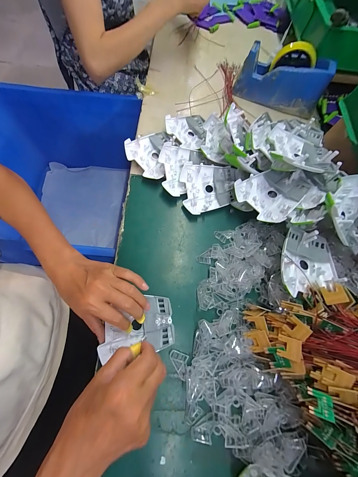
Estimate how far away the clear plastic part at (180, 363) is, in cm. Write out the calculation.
Edge pixels: (182, 352), (182, 380)
Real size ≈ 4.2 cm
Apparent size = 380 − 352 = 28 px
Focal length ≈ 200 px
Depth = focal length × real size / apparent size = 200 × 4.2 / 28 = 30.0 cm
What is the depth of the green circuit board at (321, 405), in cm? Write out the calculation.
Edge pixels: (307, 387), (335, 423)
Real size ≈ 5.2 cm
Apparent size = √((335 − 307)² + (423 − 387)²) = 46 px
Depth = focal length × real size / apparent size = 200 × 5.2 / 46 = 22.6 cm
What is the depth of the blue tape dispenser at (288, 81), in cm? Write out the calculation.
Edge pixels: (242, 66), (326, 89)
Real size ≈ 20.6 cm
Apparent size = √((326 − 242)² + (89 − 66)²) = 87 px
Depth = focal length × real size / apparent size = 200 × 20.6 / 87 = 47.4 cm
